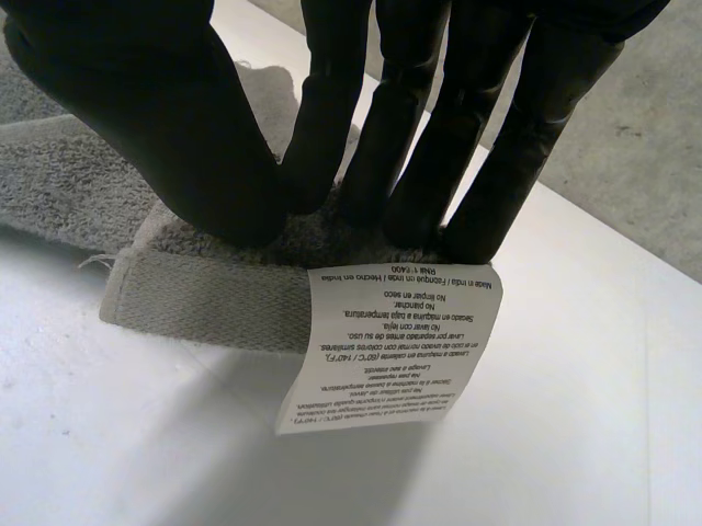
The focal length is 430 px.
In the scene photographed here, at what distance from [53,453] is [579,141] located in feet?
2.023

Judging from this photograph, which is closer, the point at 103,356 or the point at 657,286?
the point at 103,356

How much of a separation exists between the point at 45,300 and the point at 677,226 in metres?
0.651

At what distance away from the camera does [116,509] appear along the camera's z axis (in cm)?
14.0

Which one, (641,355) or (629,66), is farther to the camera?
(629,66)

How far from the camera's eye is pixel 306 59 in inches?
24.12

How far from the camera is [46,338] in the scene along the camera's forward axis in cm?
16.9

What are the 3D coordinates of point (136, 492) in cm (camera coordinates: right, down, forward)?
(-7.1, 7.9, 14.5)

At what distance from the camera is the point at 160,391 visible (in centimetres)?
17.1

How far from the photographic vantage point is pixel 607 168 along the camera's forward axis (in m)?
0.552

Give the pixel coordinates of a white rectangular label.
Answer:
(388,341)

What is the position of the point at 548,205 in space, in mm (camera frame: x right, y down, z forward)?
(252, -67, 538)

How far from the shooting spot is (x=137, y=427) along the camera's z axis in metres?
0.159

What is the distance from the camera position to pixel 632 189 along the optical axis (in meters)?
0.547

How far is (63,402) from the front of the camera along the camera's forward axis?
15.5 centimetres

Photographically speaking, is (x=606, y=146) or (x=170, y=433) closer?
(x=170, y=433)

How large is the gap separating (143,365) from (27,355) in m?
0.040

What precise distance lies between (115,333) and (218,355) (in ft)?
0.143
